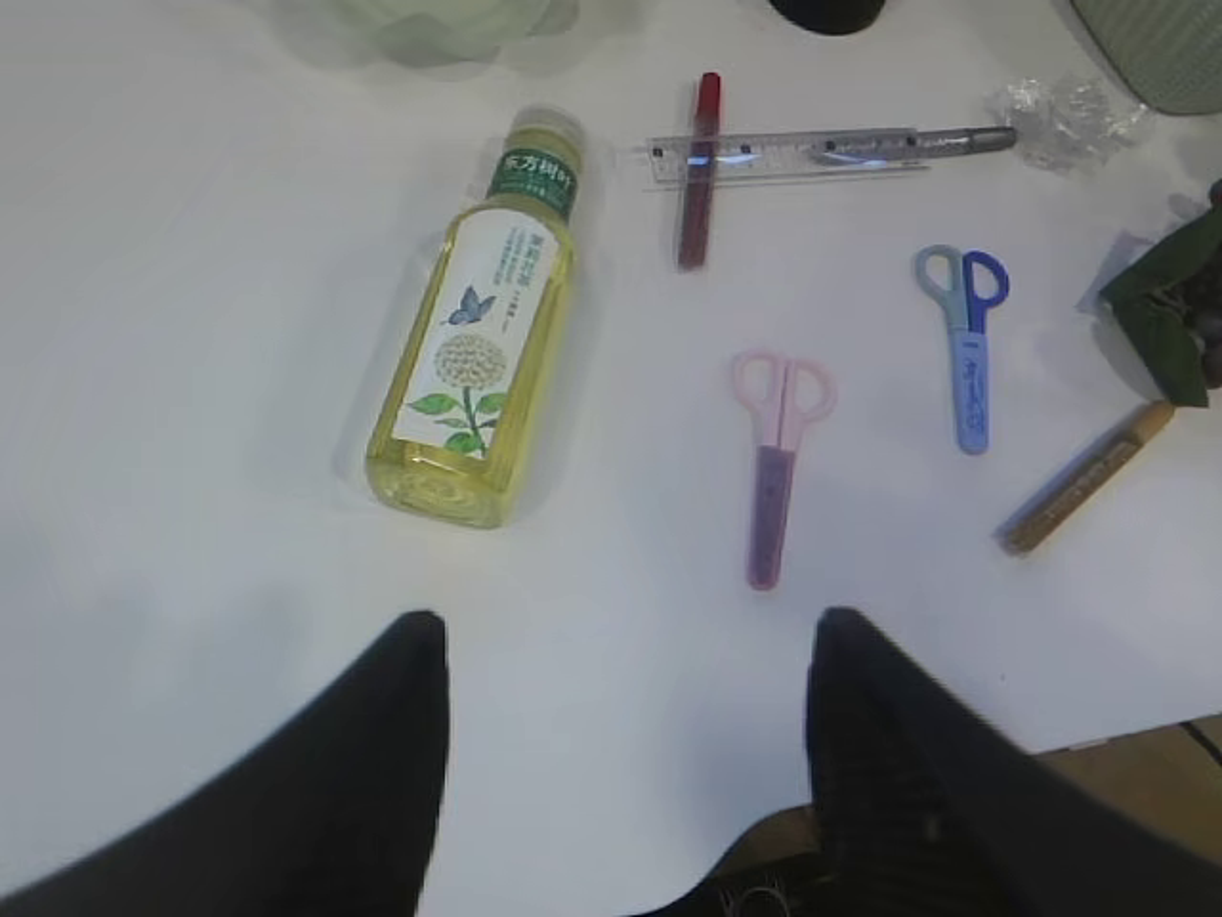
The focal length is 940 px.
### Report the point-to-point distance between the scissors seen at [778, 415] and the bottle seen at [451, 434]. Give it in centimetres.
17.5

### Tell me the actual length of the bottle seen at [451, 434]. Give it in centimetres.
20.4

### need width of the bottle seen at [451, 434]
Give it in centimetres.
6.1

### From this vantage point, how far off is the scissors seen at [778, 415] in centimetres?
46.4

